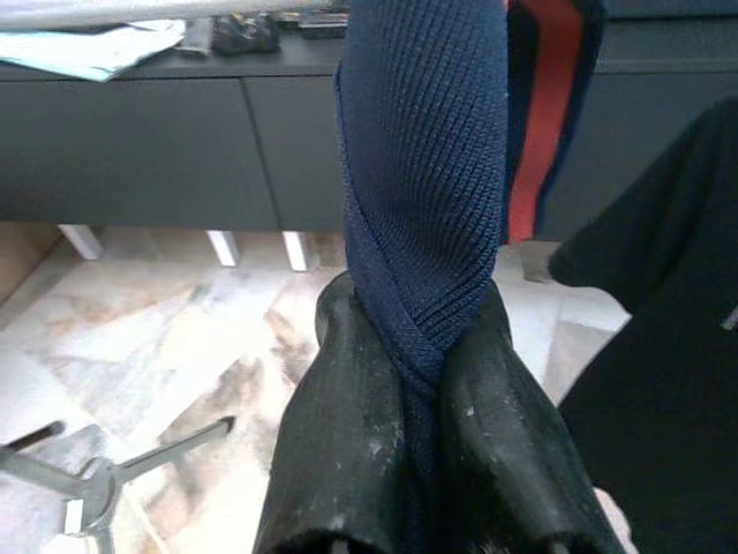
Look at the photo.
* **camera depth of the navy garment at x=426, y=196 (cm):** 6.3
* **camera depth of the point at x=548, y=306 (cm):** 100.2
* **camera depth of the point at x=81, y=329 (cm):** 107.0
* **camera depth of the point at x=245, y=493 (cm):** 79.7
* **camera depth of the point at x=254, y=403 (cm):** 91.2
* **camera depth of the point at x=97, y=222 (cm):** 96.0
* **the point at x=247, y=264 z distance from camera (cm):** 117.5
